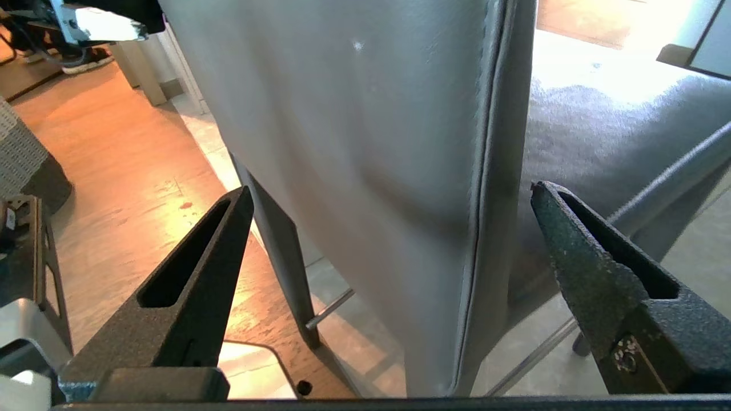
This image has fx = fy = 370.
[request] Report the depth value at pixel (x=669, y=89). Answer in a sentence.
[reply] Pixel (x=669, y=89) is at a depth of 38.8 centimeters.
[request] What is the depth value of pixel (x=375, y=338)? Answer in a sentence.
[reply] The distance between the lens and pixel (x=375, y=338) is 79.6 centimeters.
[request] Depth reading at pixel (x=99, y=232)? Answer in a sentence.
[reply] Measured from the camera, pixel (x=99, y=232) is 112.5 centimeters away.
